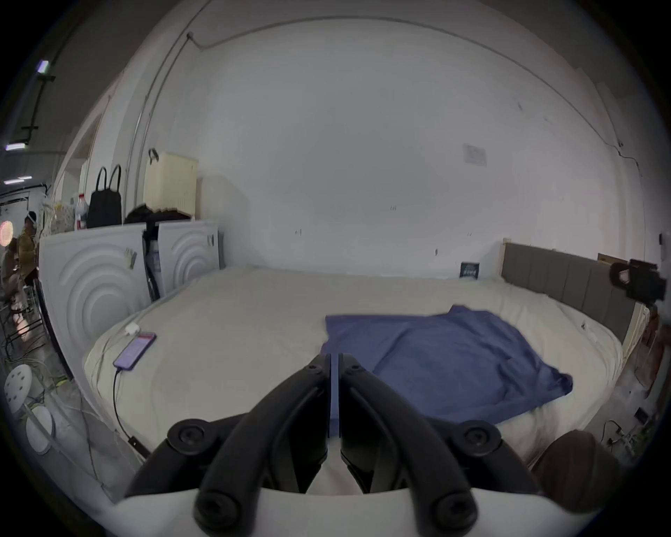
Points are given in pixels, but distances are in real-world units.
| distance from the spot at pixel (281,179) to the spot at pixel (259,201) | 0.2 meters |
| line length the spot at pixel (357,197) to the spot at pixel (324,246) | 0.4 meters |
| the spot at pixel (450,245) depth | 1.3 meters |
